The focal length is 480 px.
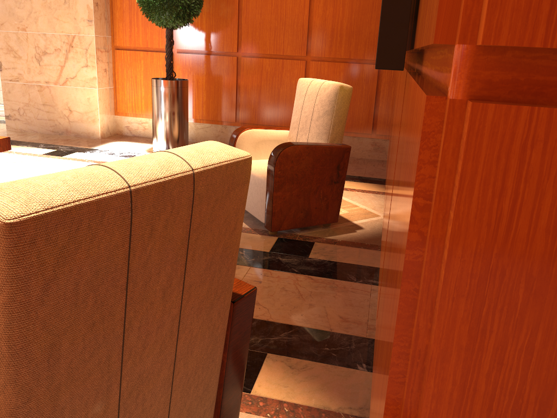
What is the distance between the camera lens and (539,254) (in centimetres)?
46

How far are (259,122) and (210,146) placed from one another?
187 inches

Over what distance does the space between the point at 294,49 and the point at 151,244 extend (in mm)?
4837

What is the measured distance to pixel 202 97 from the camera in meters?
5.74

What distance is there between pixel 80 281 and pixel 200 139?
531cm

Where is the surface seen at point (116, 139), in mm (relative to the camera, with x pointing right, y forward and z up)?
(-1966, 5856, 608)

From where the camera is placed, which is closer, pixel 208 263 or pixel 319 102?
pixel 208 263

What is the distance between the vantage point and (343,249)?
2.96 m

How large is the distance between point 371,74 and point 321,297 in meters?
3.47

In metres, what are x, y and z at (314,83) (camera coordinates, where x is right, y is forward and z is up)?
(0.25, 3.36, 0.74)

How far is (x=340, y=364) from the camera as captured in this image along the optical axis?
187cm

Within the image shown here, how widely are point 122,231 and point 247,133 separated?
2.76 metres

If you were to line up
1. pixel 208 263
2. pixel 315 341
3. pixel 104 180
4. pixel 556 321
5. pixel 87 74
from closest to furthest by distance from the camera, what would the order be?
1. pixel 556 321
2. pixel 104 180
3. pixel 208 263
4. pixel 315 341
5. pixel 87 74

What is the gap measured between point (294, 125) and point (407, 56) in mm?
1554

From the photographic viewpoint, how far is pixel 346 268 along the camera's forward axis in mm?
2694

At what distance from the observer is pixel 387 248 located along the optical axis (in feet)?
3.97

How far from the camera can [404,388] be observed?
1.88ft

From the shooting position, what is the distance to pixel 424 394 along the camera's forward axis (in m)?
0.53

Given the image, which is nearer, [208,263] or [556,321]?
[556,321]

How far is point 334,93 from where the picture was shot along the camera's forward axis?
3138 millimetres

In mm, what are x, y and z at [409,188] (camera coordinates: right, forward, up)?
(159, 583, 2)

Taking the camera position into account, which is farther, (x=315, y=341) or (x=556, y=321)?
(x=315, y=341)

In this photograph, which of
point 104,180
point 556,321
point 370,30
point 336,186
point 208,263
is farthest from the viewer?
point 370,30
